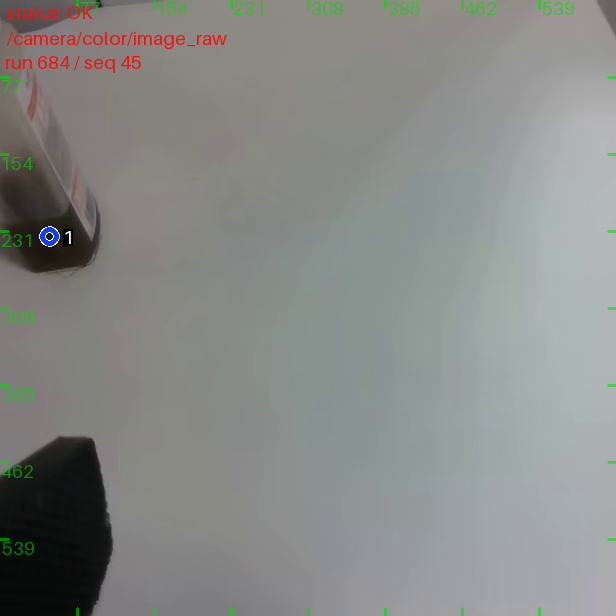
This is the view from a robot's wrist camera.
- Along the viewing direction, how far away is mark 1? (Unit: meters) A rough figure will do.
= 0.43
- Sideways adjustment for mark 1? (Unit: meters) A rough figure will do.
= left 0.20
